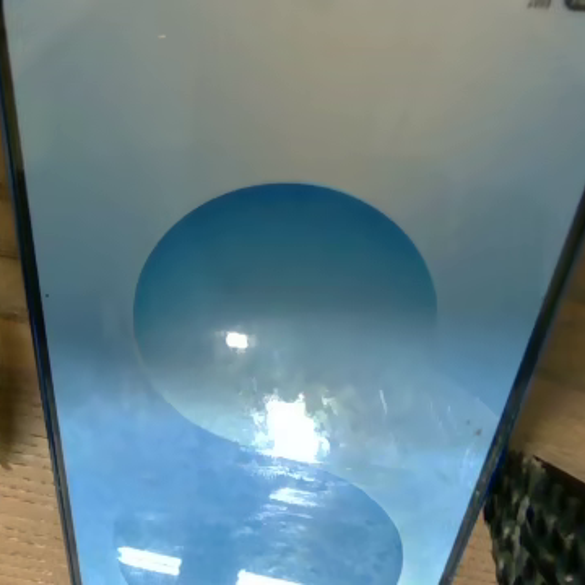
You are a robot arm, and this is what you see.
(1) Please find the distance between the phone and the gripper's fingertips. Report lengths in millimetres. Use a full sentence.
Solution: The phone sits 58mm from the gripper's fingertips.
